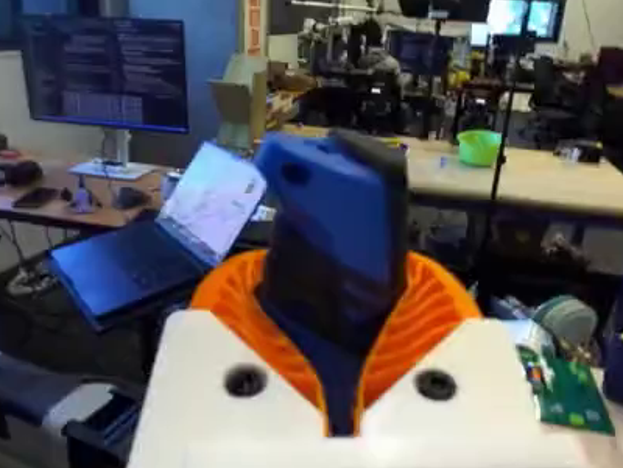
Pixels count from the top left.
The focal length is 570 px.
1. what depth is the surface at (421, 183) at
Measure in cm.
210.0 cm
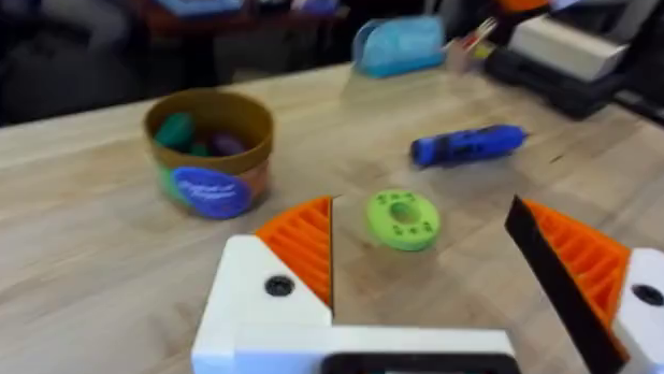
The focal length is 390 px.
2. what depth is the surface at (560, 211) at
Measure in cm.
55.3 cm
